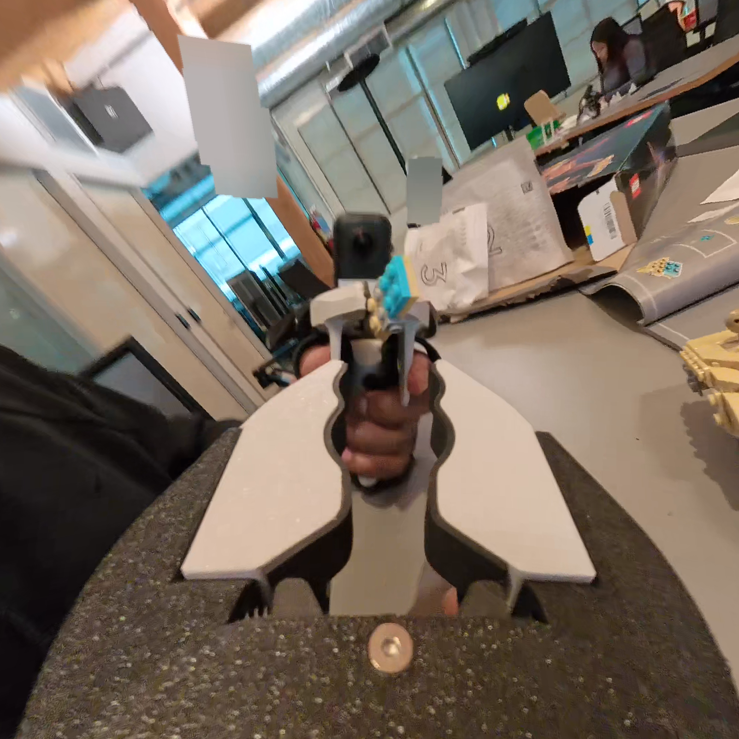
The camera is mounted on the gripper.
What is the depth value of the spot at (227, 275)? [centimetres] The depth is 499.4cm.
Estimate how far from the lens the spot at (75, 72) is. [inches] Around 139.7in.
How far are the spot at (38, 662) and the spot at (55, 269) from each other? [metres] Roughly 2.970m.
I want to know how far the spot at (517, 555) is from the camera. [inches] 2.4in.
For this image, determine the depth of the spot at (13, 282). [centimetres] It's about 210.7cm away.
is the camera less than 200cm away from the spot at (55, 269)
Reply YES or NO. NO
